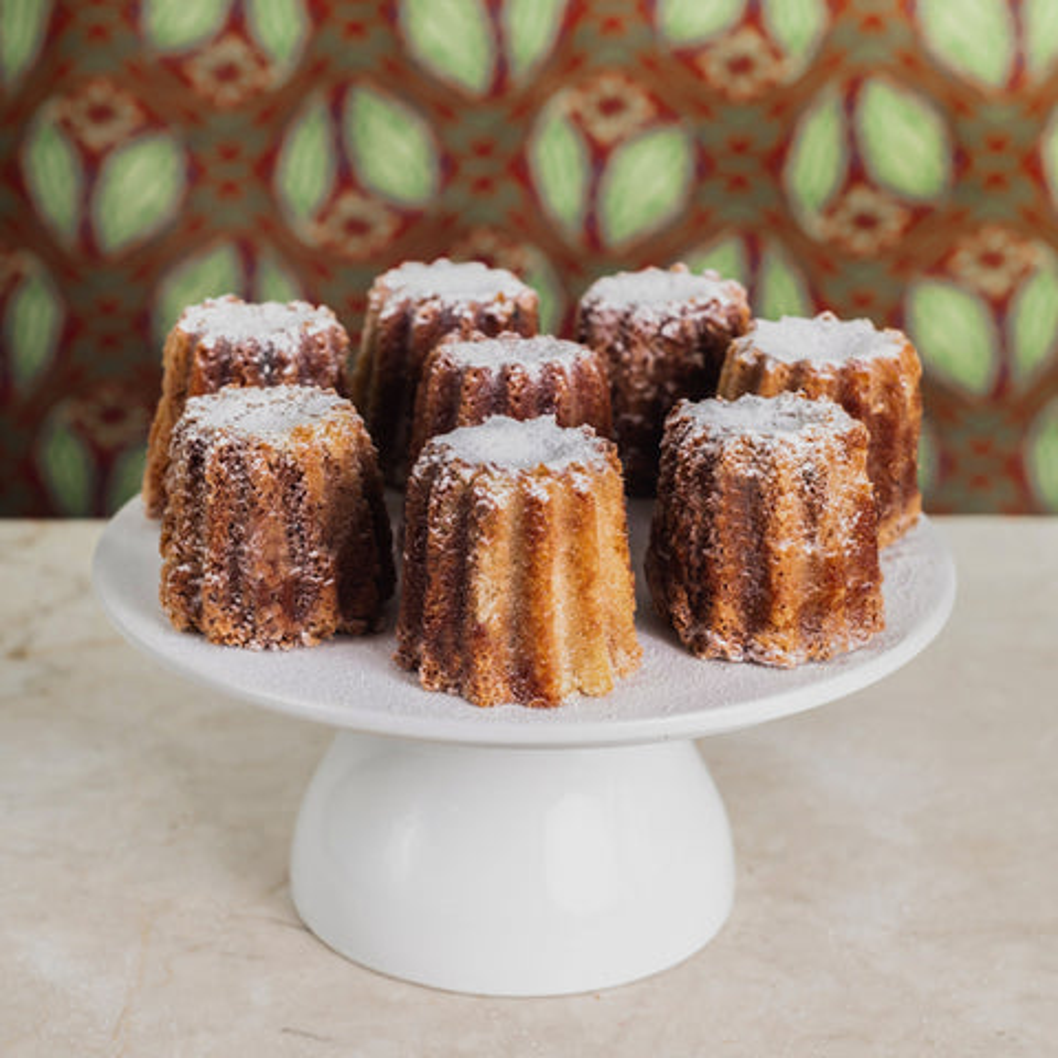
> Tell me how wide the mini bundt cake at x=516, y=565 is. No need to be exact.
Around 61mm, I'd say.
> distance the cake stand plate at x=516, y=783 and the mini bundt cake at x=516, y=565
No need to be exact.
Looks like 75mm.
> Looking at this photo, what's the depth of the mini bundt cake at x=516, y=565? No need to be exact.
617mm from the camera.
